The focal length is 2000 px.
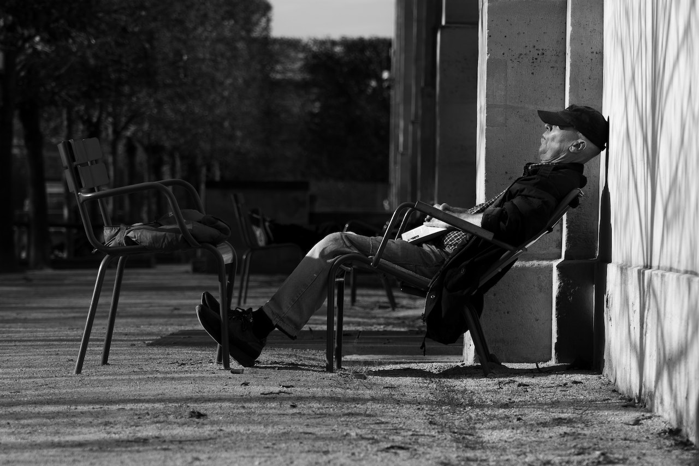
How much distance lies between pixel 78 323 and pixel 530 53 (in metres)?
5.48

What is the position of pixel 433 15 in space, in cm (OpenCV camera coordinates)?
(126, -325, 2983)

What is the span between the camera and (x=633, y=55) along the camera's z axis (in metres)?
8.60

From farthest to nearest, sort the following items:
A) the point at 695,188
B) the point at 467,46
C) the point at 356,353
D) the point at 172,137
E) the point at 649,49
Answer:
the point at 172,137, the point at 467,46, the point at 356,353, the point at 649,49, the point at 695,188

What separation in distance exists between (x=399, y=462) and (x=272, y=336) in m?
7.37

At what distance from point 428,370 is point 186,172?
69088 mm

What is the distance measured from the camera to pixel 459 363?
10805 mm

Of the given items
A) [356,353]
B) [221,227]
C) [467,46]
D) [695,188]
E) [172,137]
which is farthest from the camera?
[172,137]

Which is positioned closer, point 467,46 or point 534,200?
point 534,200

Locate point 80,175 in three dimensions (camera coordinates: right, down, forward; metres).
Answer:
(-1.27, -0.27, 9.46)

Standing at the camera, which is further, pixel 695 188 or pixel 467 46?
pixel 467 46

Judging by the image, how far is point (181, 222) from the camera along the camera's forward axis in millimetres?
8945

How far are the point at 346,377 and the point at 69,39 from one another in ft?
73.2

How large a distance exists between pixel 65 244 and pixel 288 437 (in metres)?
42.5

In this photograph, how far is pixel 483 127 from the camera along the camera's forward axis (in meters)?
10.7

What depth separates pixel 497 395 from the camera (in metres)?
8.42

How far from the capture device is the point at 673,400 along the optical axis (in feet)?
22.2

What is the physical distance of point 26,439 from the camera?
21.1 ft

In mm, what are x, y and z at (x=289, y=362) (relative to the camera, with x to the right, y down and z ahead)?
(-305, 661, 10187)

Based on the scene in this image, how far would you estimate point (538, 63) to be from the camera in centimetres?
1061

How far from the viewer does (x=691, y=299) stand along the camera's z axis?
20.6ft

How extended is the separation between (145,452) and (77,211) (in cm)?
4756

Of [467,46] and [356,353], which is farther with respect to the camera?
[467,46]
